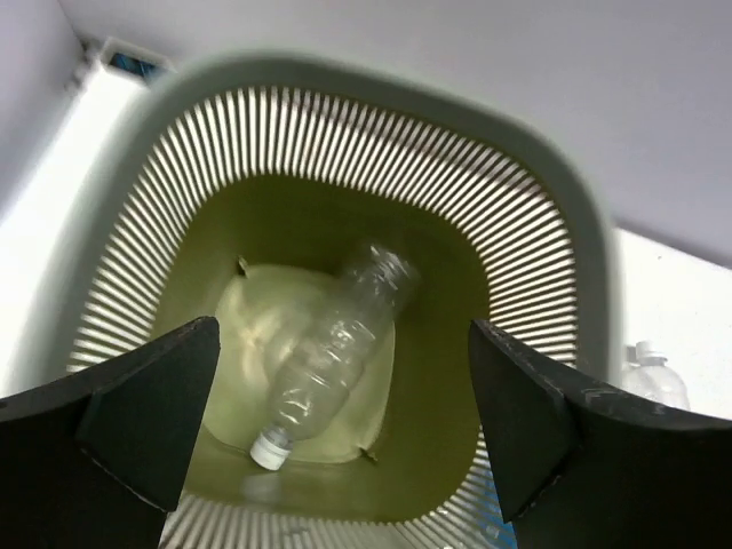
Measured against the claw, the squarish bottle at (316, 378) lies left.
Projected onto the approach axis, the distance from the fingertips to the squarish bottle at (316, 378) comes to 118 millimetres.
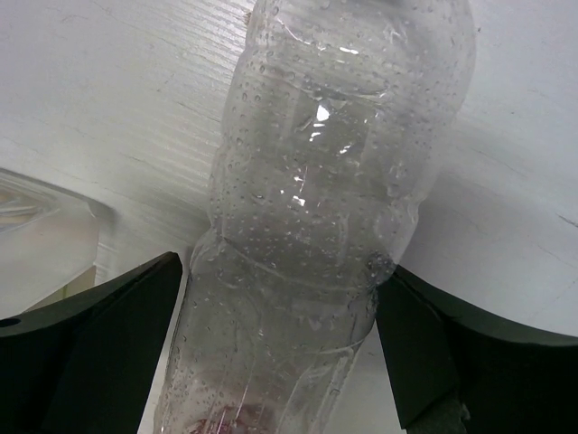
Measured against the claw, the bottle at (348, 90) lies right.
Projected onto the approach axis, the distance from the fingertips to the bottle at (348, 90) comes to 22 millimetres.
